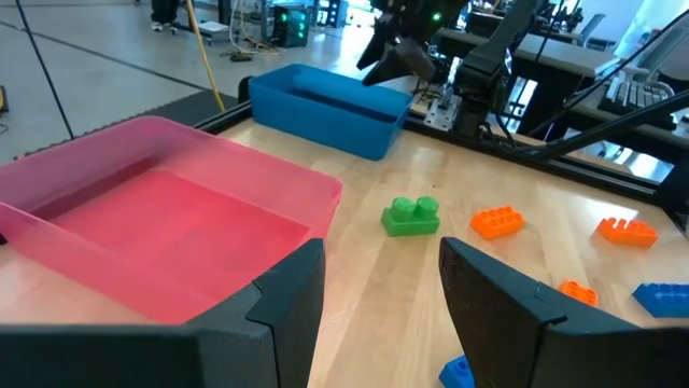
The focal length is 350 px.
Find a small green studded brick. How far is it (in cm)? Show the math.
Pixel: (410, 219)
Endpoints: (381, 218), (436, 214)
Apparent size = sqrt((436 - 381)^2 + (218 - 214)^2) = 55 px
Actual size ≈ 6.4 cm
Depth = focal length * actual size / apparent size = 350 * 6.4 / 55 = 40.7 cm
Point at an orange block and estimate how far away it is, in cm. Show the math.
Pixel: (496, 222)
Endpoints: (472, 228), (523, 216)
Apparent size = sqrt((523 - 472)^2 + (228 - 216)^2) = 52 px
Actual size ≈ 7.0 cm
Depth = focal length * actual size / apparent size = 350 * 7.0 / 52 = 47.1 cm
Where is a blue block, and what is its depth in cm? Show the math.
Pixel: (661, 296)
Endpoints: (661, 283), (661, 317)
Apparent size = 317 - 283 = 34 px
Actual size ≈ 3.8 cm
Depth = focal length * actual size / apparent size = 350 * 3.8 / 34 = 39.1 cm
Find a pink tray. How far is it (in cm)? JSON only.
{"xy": [154, 209], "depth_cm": 37.6}
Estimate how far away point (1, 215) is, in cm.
27.0
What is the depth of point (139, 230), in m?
0.35
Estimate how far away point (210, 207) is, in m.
0.40
